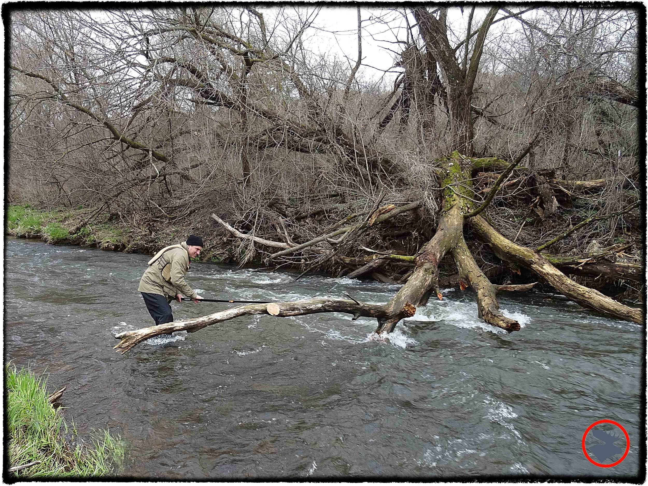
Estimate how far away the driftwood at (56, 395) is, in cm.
377.1
